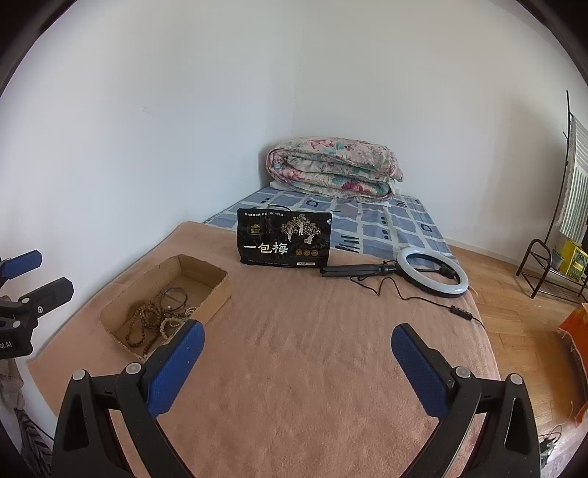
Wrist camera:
the black snack bag near (278,238) estimated length - 235 mm.
the black snack bag near (278,238) - width - 146 mm.
Distance (the cardboard box near (205,282), the black snack bag near (278,238)) - 212 mm.
the black snack bag near (278,238) depth (from camera) - 566 mm.
